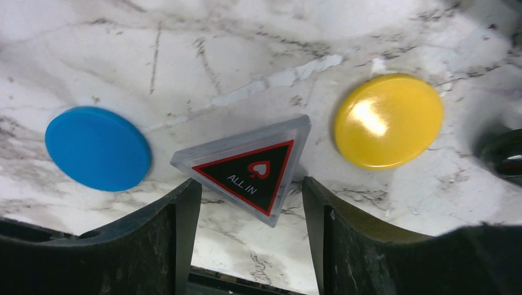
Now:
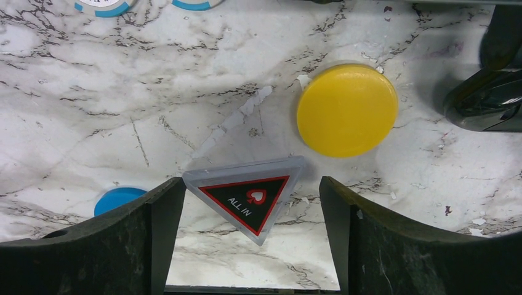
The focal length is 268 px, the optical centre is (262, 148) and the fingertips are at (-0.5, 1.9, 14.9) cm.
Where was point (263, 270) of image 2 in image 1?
[222, 252]
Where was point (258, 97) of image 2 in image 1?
[323, 63]
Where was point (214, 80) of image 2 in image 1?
[287, 22]
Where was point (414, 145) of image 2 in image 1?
[432, 172]
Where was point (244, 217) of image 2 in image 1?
[250, 196]
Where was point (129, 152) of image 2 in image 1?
[134, 67]
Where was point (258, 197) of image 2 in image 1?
[262, 170]
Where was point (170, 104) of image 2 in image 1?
[220, 27]
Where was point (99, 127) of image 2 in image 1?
[109, 17]
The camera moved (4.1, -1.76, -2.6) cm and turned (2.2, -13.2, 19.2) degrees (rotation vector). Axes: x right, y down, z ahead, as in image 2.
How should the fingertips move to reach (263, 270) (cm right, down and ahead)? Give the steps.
In image 1: (222, 252)
Lens distortion: small
With the camera's turn undone = (222, 252) rotated by (-2.2, 13.2, -19.2) degrees = (322, 262)
Parallax in x = 322 - 263 = 59 px
Pixels from centre = 322 - 262 = 60 px
Depth = (focal length * move right - pixels from centre * move ahead) / parallax = (268 * 4.1 - 60 * (-2.6)) / 59 = (1098.8 - (-156)) / 59 = 1254.8 / 59 = 21.3 cm
Right of the camera = (x - centre x) * depth / focal length = (263 - 262) * 21.3 / 268 = 0.1 cm
Down from the camera = (y - centre y) * depth / focal length = (270 - 148) * 21.3 / 268 = 9.7 cm
From the fingertips = (right, down, depth) - fingertips = (0.1, 9.7, 21.3) - (-0.5, 1.9, 14.9) = (0.6, 7.8, 6.4) cm
Between the fingers? no
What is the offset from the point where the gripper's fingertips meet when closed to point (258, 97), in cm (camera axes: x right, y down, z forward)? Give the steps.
In image 1: (323, 63)
Lens distortion: small
With the camera's turn undone = (323, 63) rotated by (-2.2, 13.2, -19.2) degrees = (357, 42)
Parallax in x = 357 - 258 = 99 px
Pixels from centre = 357 - 262 = 95 px
Depth = (focal length * move right - pixels from centre * move ahead) / parallax = (268 * 4.1 - 95 * (-2.6)) / 99 = (1098.8 - (-247)) / 99 = 1345.8 / 99 = 13.6 cm
Right of the camera = (x - centre x) * depth / focal length = (258 - 262) * 13.6 / 268 = -0.2 cm
Down from the camera = (y - centre y) * depth / focal length = (97 - 148) * 13.6 / 268 = -2.6 cm
From the fingertips = (right, down, depth) - fingertips = (-0.2, -2.6, 13.6) - (-0.5, 1.9, 14.9) = (0.3, -4.5, -1.3) cm
Between the fingers? no
